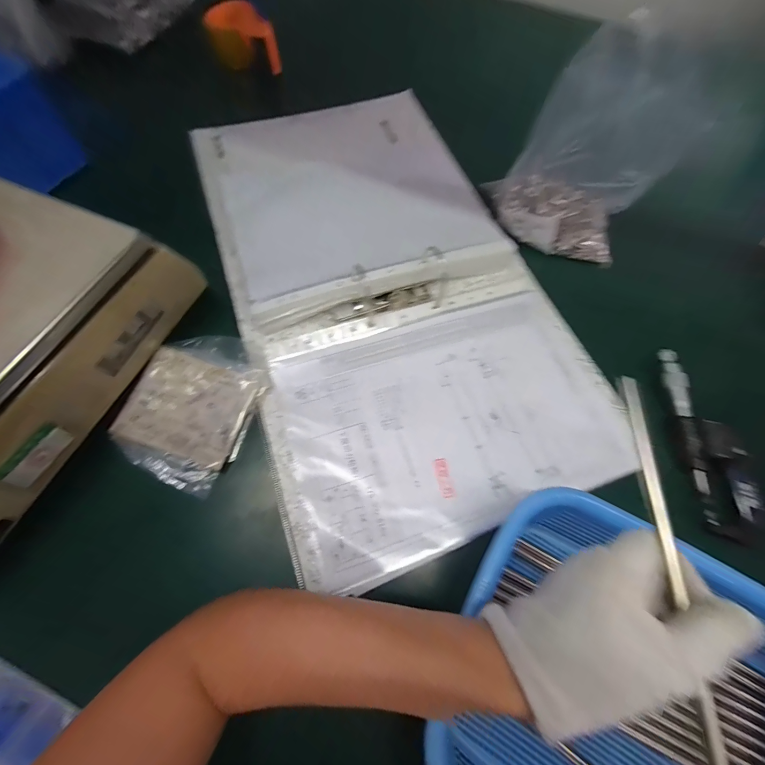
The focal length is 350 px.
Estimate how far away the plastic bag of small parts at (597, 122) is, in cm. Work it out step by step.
Endpoints: (675, 40), (523, 244)
Real span ≈ 27.8 cm
Span in the image = √((675 − 523)² + (244 − 40)²) = 254 px
Distance from the camera = focal length × real span ÷ span in the image = 350 × 27.8 ÷ 254 = 38.3 cm
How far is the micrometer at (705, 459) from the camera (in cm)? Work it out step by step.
Endpoints: (670, 349), (737, 542)
Real span ≈ 20.1 cm
Span in the image = √((737 − 670)² + (542 − 349)²) = 204 px
Distance from the camera = focal length × real span ÷ span in the image = 350 × 20.1 ÷ 204 = 34.5 cm
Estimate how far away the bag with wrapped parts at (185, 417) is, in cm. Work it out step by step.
Endpoints: (237, 337), (153, 476)
Real span ≈ 15.3 cm
Span in the image = √((237 − 153)² + (476 − 337)²) = 162 px
Distance from the camera = focal length × real span ÷ span in the image = 350 × 15.3 ÷ 162 = 33.1 cm
